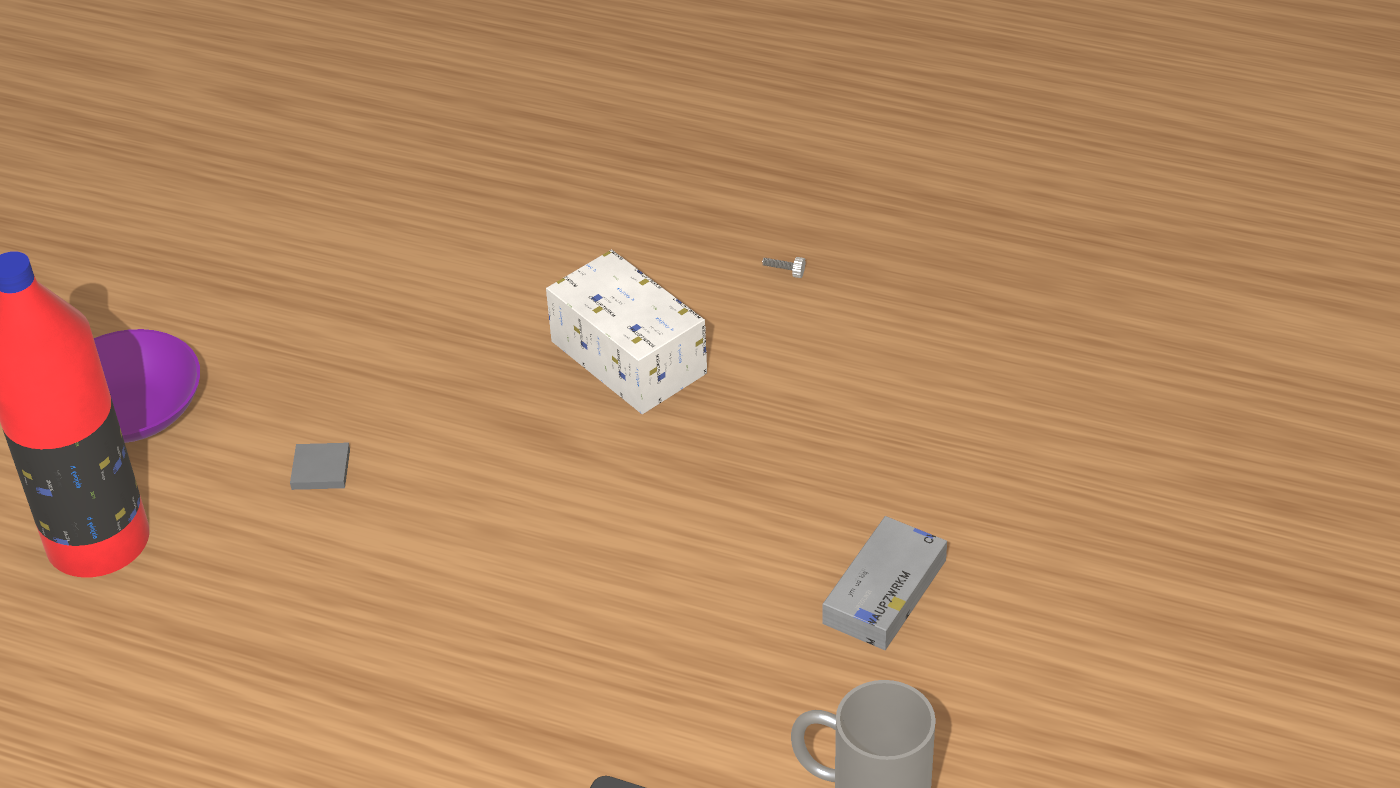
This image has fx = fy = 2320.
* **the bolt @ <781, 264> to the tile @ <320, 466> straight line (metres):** 0.47
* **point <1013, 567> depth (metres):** 1.92
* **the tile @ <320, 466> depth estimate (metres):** 2.01
